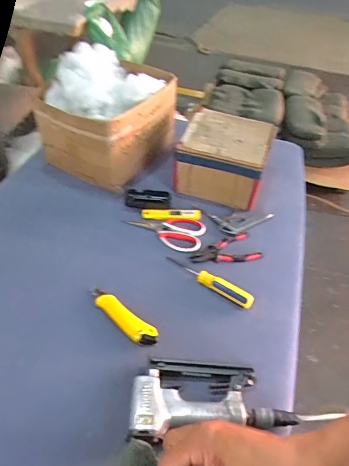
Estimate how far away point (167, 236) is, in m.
0.825
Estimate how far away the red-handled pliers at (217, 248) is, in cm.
78.9
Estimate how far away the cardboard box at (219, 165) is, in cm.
93.6
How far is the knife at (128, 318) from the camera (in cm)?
66.4
